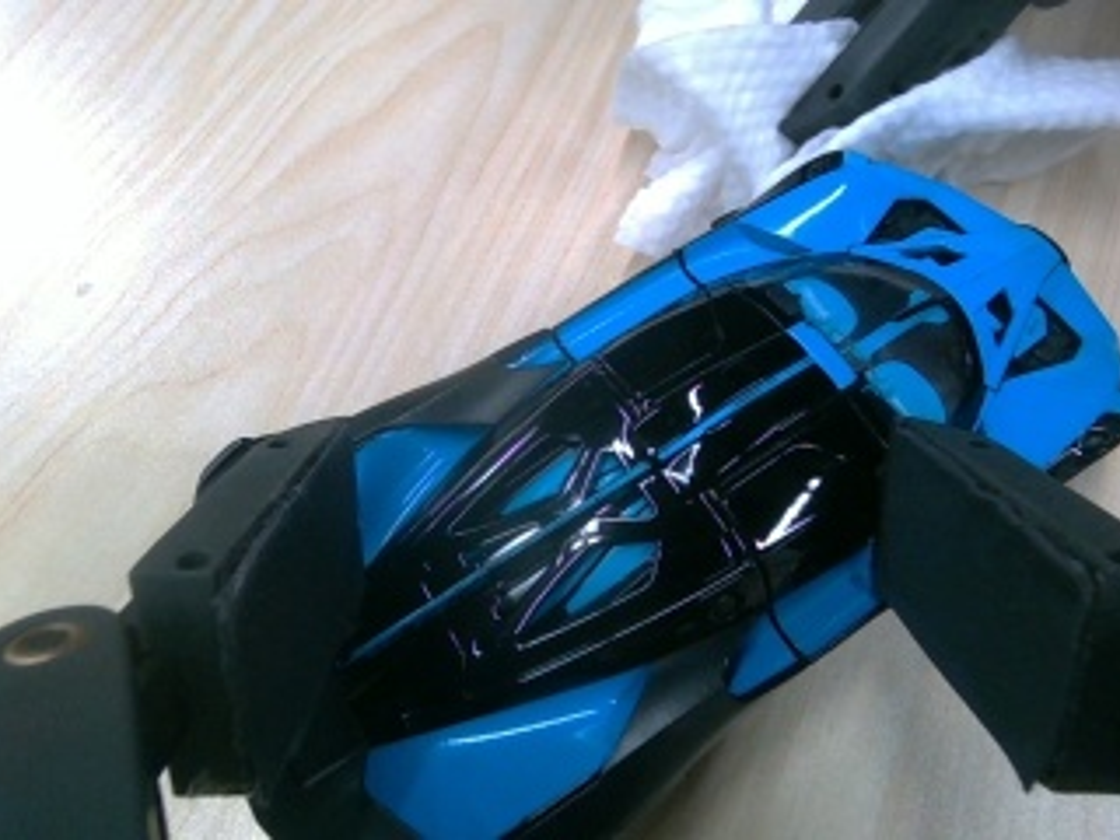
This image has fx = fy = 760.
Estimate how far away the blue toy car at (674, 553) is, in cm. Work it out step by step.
Real size: about 5.3 cm
Edges: (520, 345), (770, 683)
Size in the image = sqrt((770 - 520)^2 + (683 - 345)^2) = 420 px
Depth = focal length * real size / size in the image = 760 * 5.3 / 420 = 9.6 cm
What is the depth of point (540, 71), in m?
0.178
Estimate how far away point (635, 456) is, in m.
0.090
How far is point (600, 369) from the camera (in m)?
0.096
